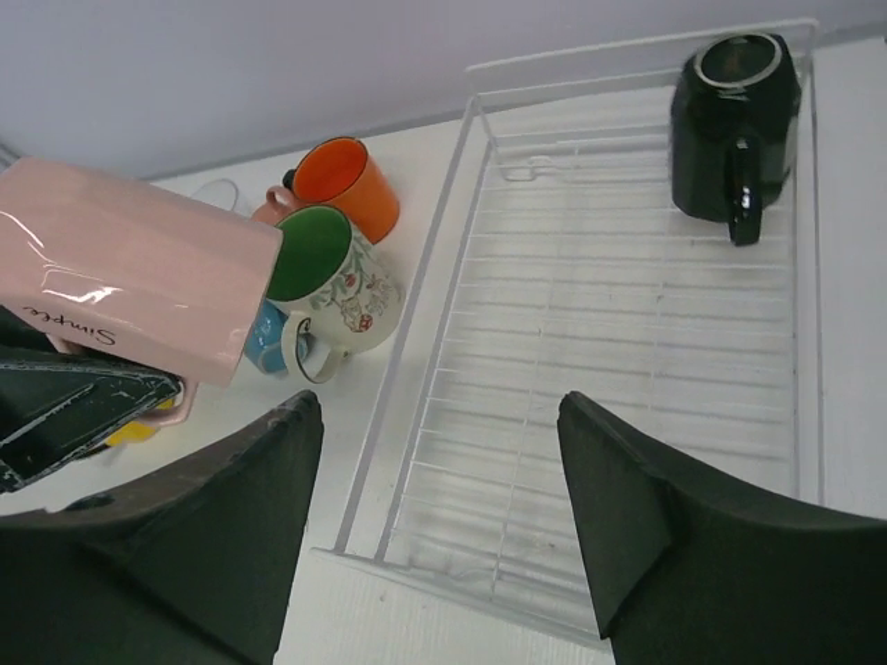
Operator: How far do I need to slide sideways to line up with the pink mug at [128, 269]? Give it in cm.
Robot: Left: 12.8 centimetres
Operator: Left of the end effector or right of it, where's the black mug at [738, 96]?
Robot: Right
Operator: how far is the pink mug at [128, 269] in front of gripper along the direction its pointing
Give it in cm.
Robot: About 7.8 centimetres
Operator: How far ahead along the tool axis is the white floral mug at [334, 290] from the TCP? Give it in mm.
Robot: About 237 millimetres
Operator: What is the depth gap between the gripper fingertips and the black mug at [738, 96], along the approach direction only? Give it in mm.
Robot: About 234 millimetres
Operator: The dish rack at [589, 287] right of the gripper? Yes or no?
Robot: Yes
